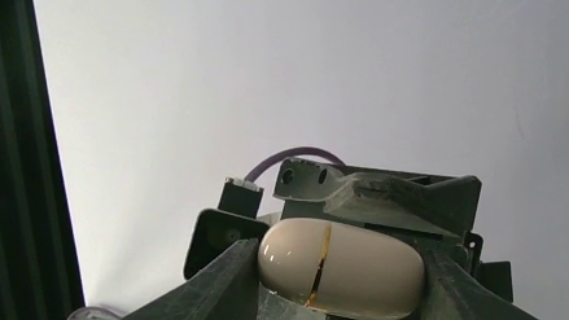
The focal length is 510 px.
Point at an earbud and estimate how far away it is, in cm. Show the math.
Location: (342, 270)
Edge pixels: (330, 314), (352, 226)
Span in pixels = √((352 - 330)² + (314 - 226)²) = 91 px
Actual span ≈ 2.4 cm
Distance = focal length · actual span / span in pixels = 510 · 2.4 / 91 = 13.5 cm
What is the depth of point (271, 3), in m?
0.667
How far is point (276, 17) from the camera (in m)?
0.673
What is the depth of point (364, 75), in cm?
67.6
